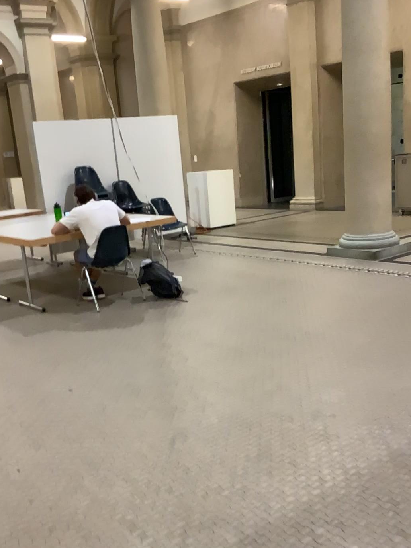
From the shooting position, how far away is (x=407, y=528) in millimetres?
2373

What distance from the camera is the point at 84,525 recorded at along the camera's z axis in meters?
2.55

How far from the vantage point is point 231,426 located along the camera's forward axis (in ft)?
11.1

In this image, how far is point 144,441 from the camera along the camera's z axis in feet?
10.7

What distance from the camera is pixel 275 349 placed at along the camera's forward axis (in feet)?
15.1

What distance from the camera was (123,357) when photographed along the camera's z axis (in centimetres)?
465

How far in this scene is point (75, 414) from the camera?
145 inches

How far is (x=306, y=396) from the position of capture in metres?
3.71

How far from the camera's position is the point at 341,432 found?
126 inches

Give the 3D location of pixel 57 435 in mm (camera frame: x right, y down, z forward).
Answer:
(-803, 881, 3420)
